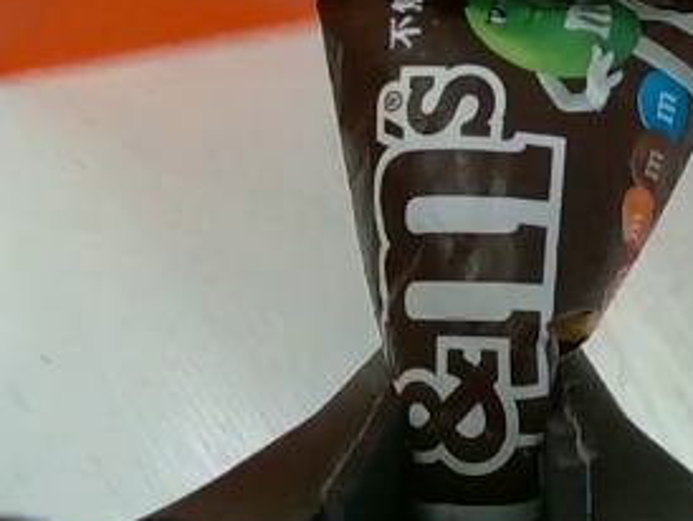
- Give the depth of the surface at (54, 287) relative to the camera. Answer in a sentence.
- The surface at (54, 287) sits about 335 mm away.
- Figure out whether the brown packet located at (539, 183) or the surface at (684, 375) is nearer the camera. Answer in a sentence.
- That would be the brown packet located at (539, 183).
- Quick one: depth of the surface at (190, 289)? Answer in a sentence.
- I'd say 325 mm.
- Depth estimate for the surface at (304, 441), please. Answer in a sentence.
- That's 102 mm.
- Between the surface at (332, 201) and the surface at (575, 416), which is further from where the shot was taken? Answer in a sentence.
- The farther one is the surface at (332, 201).
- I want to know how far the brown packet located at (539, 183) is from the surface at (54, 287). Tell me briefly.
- Around 253 mm.
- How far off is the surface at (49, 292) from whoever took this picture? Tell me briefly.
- About 335 mm from the camera.
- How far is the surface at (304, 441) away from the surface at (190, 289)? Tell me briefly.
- 228 mm
